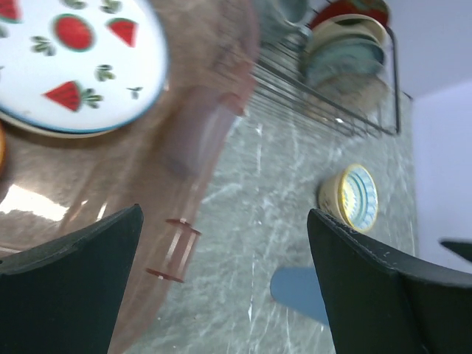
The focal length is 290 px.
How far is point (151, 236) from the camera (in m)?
0.376
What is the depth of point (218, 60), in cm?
47.9
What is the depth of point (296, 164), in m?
0.555
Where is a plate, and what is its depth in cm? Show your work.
Pixel: (352, 54)
Edges: (301, 68), (382, 50)
Span in pixels = √((382 − 301)² + (68 − 50)²) = 83 px
Physical span ≈ 14.7 cm
Distance = focal length × physical span ÷ span in pixels = 290 × 14.7 ÷ 83 = 51.4 cm
